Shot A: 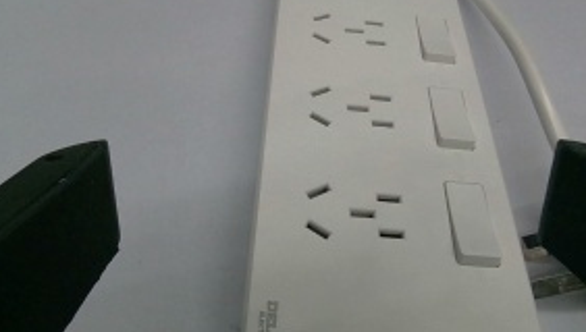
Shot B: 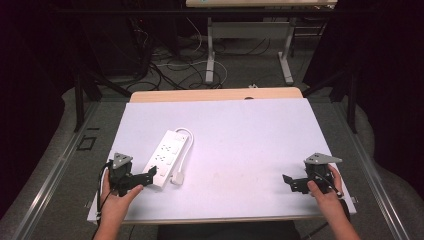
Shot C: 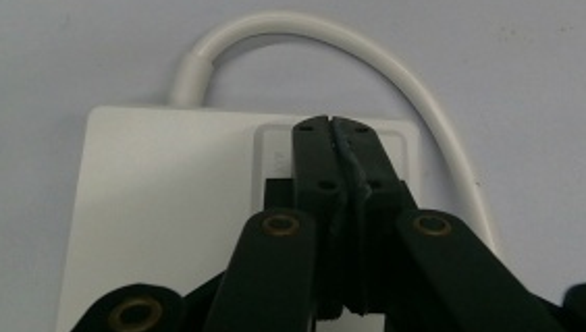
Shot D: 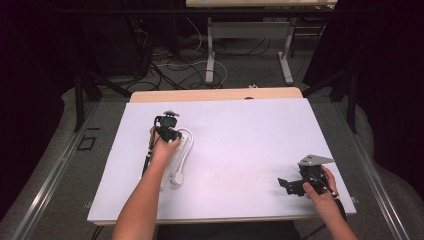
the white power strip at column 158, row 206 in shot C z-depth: 0.11 m
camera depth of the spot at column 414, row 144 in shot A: 0.16 m
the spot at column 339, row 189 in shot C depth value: 0.08 m
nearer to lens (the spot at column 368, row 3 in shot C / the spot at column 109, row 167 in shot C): the spot at column 109, row 167 in shot C
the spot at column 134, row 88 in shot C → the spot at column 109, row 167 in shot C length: 0.04 m
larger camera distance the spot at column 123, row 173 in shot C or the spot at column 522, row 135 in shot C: the spot at column 522, row 135 in shot C
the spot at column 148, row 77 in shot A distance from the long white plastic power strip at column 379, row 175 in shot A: 0.12 m
